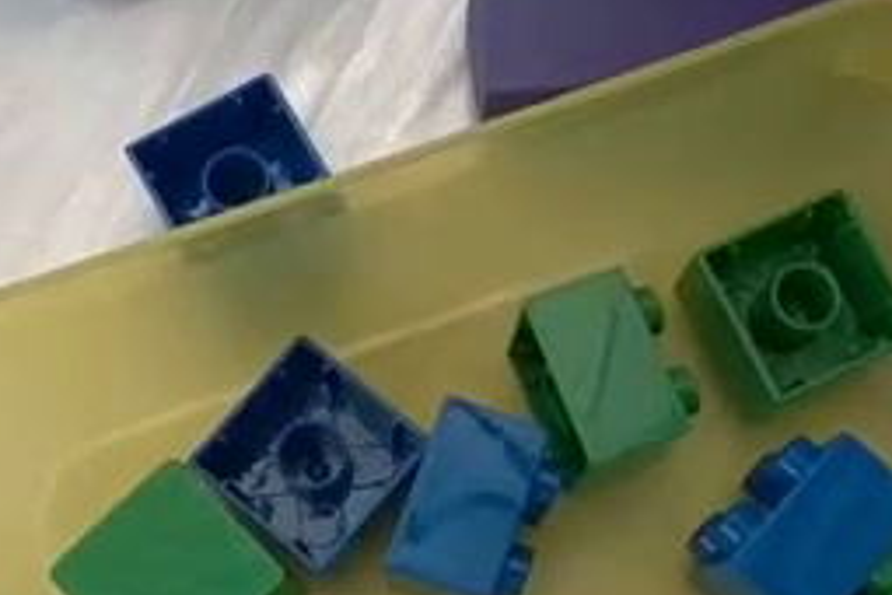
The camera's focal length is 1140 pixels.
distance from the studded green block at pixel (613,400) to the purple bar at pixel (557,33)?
about 83 millimeters
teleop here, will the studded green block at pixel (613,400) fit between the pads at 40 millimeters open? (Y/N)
Y
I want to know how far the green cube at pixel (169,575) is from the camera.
about 189 millimeters
